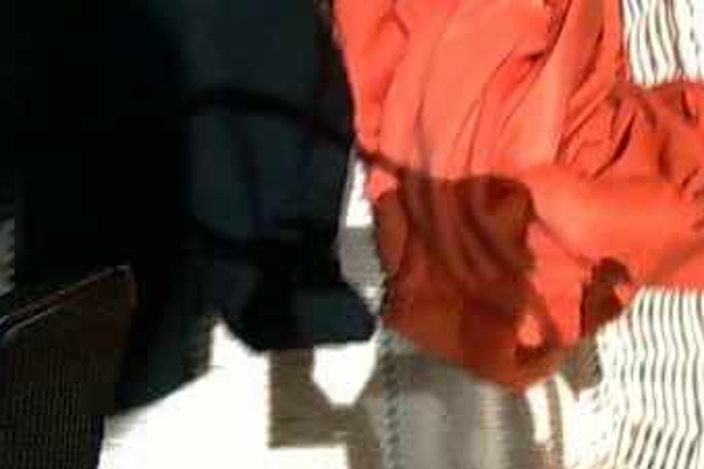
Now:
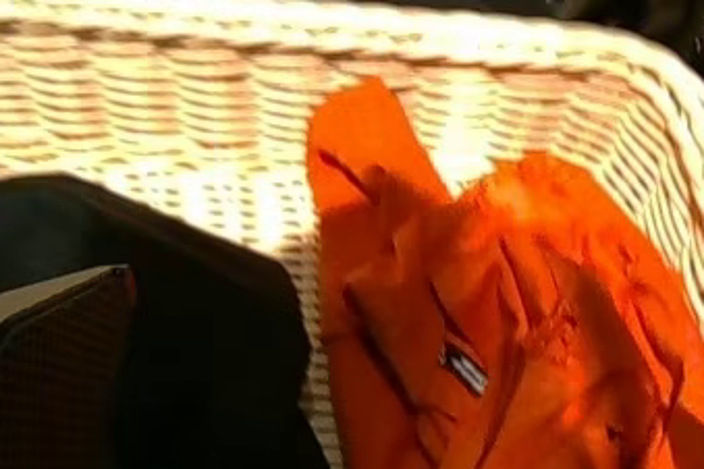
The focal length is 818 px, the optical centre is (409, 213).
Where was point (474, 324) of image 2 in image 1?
out of view
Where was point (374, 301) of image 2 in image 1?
out of view
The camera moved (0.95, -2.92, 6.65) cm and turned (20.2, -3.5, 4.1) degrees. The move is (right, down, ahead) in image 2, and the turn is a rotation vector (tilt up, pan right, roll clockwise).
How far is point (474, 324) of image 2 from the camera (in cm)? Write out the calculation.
Same point in image 1: out of view, so can't triangulate
Depth by eye ~ 23.0 cm
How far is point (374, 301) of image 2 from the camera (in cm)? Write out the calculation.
Same point in image 1: out of view, so can't triangulate
Depth by eye ~ 22.3 cm
